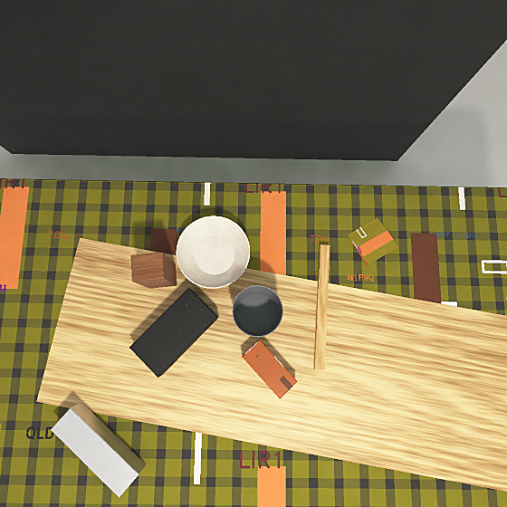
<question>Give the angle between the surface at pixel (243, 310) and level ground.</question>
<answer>Approximately 1°</answer>
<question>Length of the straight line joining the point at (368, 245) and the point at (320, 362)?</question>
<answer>Approximately 7 inches</answer>
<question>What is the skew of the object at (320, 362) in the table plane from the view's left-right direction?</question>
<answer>Approximately 86°</answer>
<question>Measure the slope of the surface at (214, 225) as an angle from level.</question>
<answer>Approximately 48°</answer>
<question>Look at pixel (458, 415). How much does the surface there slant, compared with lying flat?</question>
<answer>Approximately 0°</answer>
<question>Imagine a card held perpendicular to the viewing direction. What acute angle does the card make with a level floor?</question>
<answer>Approximately 10°</answer>
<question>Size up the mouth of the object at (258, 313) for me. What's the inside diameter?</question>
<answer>Approximately 2 inches</answer>
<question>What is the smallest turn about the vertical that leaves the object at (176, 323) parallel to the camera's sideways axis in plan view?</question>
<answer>Approximately 46°</answer>
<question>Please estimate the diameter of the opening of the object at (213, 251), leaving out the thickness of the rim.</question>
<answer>Approximately 4 inches</answer>
